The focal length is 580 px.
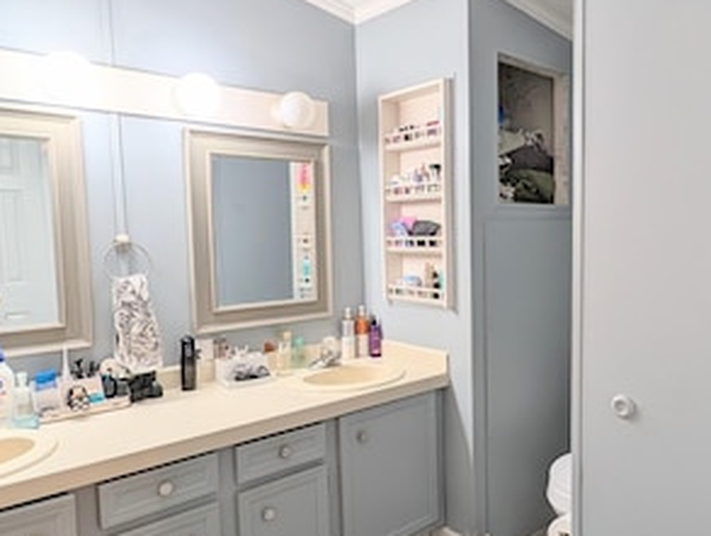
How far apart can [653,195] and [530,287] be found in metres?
1.35

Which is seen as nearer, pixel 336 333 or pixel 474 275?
pixel 474 275

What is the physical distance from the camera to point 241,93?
2405 mm

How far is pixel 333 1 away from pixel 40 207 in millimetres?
1459

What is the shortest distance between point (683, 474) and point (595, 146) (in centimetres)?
72

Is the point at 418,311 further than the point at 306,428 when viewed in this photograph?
Yes

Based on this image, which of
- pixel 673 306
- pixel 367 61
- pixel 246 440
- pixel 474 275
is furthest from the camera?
pixel 367 61

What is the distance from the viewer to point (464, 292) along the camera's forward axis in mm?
2277

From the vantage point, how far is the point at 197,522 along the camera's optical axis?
1.83m

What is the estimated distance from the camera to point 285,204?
2.56m

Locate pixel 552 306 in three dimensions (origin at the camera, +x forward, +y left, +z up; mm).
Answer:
(2550, -910, -178)

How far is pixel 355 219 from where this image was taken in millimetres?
2736

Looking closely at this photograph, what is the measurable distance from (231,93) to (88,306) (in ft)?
3.15

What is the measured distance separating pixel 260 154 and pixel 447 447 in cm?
146

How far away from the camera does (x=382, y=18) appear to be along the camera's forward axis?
8.50 feet

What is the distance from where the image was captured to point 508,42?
2.37 metres

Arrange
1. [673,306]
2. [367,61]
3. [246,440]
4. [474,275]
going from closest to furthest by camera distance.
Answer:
1. [673,306]
2. [246,440]
3. [474,275]
4. [367,61]

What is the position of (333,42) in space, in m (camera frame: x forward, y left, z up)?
(2.66, 0.07, 1.00)

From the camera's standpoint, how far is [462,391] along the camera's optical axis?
2343 mm

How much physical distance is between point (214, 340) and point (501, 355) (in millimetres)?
1165

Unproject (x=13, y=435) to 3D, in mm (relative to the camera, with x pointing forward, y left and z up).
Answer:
(1819, 974, -492)

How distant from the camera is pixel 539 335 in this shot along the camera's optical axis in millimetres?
2498
